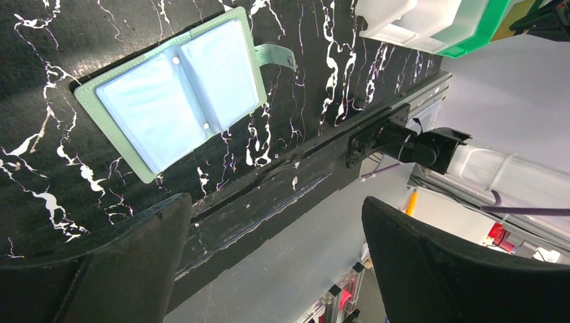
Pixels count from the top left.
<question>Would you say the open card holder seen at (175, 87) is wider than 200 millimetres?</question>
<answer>no</answer>
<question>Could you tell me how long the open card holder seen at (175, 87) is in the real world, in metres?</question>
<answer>0.159 metres</answer>
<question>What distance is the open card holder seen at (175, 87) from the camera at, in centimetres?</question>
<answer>25.1 centimetres</answer>
